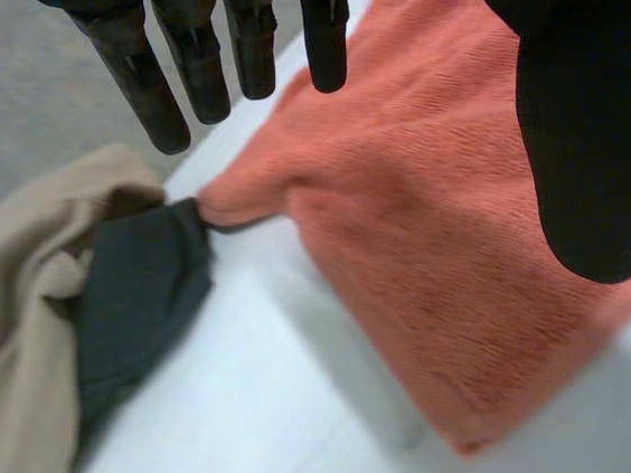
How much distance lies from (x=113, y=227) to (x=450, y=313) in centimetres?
19.8

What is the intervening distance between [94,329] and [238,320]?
0.278 feet

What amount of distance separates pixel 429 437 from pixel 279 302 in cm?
12.7

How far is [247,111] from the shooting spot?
1.880 feet

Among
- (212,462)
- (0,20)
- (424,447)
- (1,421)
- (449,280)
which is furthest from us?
(0,20)

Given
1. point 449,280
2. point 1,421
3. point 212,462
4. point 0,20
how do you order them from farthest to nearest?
point 0,20
point 1,421
point 212,462
point 449,280

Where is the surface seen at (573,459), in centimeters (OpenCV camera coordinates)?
(7.0, 6.0, 11.6)

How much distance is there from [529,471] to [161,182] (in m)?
0.616

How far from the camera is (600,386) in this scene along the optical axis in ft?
0.399

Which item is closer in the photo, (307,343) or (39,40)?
(307,343)

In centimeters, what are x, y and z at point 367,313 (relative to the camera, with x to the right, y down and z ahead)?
(2.3, 3.5, 19.7)

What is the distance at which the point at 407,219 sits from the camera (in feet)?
0.684

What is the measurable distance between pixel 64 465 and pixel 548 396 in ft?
0.879

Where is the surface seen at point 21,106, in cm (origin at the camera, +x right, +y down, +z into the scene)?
(-36.3, -16.1, 55.2)

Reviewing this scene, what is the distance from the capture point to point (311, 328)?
0.222 meters

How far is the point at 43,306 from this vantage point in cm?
24.6

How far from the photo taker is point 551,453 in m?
0.120

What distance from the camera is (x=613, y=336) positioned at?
0.416 feet

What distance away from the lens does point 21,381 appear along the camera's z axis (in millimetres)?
245

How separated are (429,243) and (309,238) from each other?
0.253 feet

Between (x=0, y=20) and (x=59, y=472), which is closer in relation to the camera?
(x=59, y=472)

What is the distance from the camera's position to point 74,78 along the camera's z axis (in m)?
0.565
